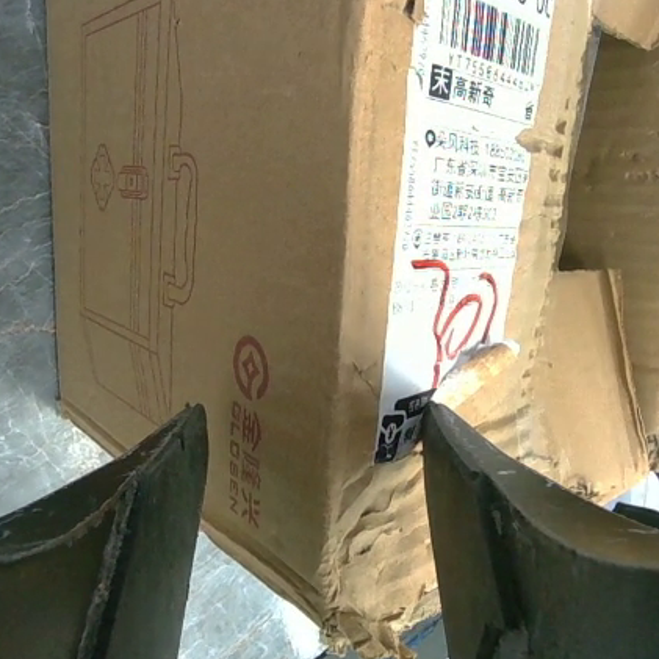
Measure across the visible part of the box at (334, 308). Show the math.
Real span ~ 23.0 cm
Edge pixels: (59, 319), (616, 298)
Span in the image = sqrt((616 - 59)**2 + (319 - 298)**2) = 557 px
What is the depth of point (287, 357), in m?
0.130
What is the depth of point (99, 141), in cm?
20.2
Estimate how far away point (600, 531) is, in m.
0.074
